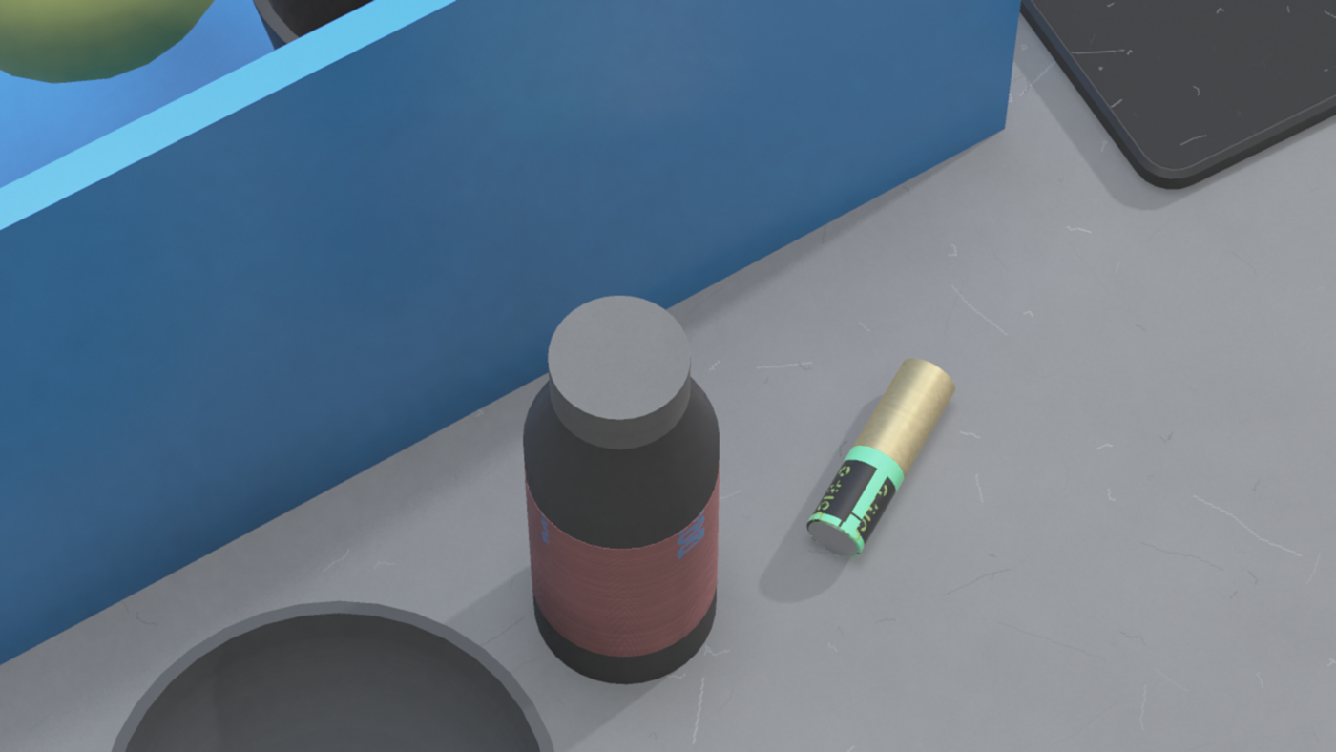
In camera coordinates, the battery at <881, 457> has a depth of 98.7 cm.
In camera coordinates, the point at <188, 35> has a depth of 106.0 cm.
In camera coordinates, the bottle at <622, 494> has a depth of 89.9 cm.
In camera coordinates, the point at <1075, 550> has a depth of 99.1 cm.
